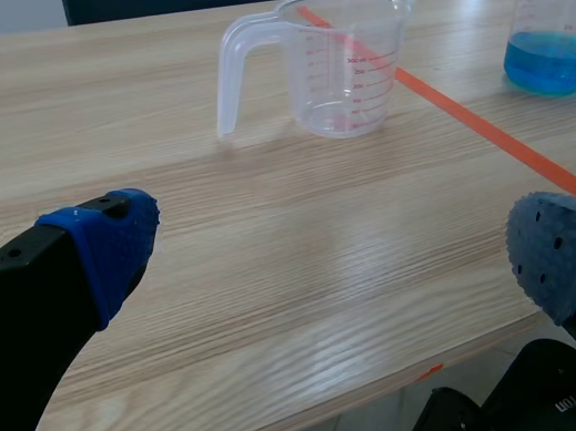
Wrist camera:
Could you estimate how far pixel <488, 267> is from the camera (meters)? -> 0.229 meters
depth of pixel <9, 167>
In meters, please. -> 0.314 meters
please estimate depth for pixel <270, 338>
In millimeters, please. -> 199 millimeters
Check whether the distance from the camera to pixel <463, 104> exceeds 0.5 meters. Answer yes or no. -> no
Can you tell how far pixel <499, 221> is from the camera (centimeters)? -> 25.8 centimeters
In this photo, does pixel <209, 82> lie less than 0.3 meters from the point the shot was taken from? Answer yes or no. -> no
